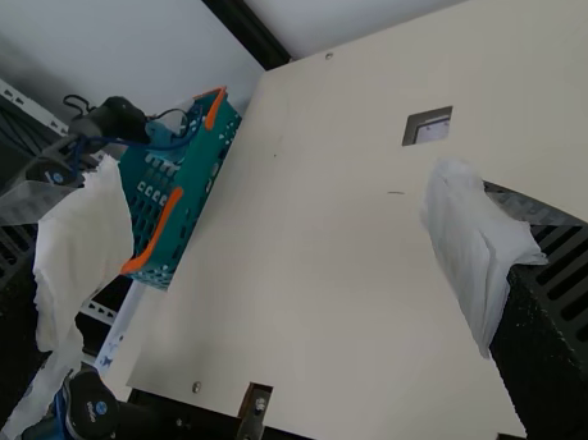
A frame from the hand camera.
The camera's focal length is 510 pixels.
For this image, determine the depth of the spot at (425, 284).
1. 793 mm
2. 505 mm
2
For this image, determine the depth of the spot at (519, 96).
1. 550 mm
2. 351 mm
1
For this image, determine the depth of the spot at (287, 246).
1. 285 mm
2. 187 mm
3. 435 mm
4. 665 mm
4
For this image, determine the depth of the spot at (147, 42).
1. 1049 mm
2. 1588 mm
1
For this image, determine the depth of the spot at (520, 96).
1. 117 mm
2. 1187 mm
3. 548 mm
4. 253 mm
3
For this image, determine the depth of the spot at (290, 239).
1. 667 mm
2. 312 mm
1
